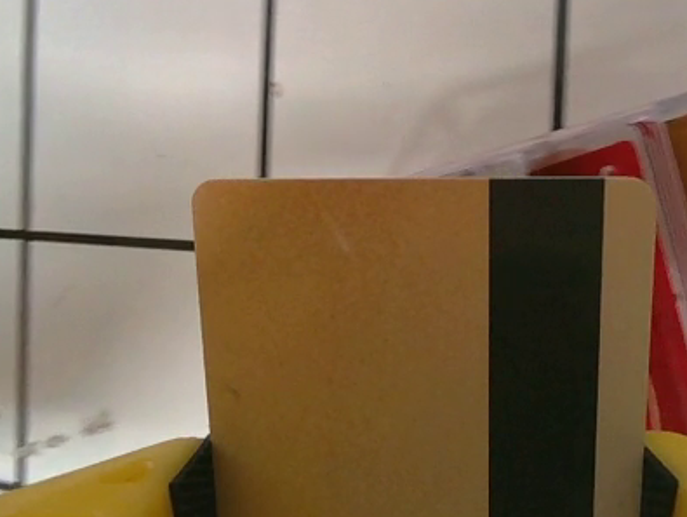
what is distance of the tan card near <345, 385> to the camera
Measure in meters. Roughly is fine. 0.08 m or so.
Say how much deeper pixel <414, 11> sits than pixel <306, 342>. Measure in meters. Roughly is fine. Estimated 0.14 m.
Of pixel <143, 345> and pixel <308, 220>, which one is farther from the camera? Pixel <143, 345> is deeper.
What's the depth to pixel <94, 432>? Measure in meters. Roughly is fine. Approximately 0.27 m.
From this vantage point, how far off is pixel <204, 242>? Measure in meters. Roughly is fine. Roughly 0.08 m from the viewpoint.
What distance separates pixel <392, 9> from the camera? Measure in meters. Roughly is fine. 0.22 m.
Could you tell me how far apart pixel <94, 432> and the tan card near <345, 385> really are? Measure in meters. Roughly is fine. It comes to 0.22 m.
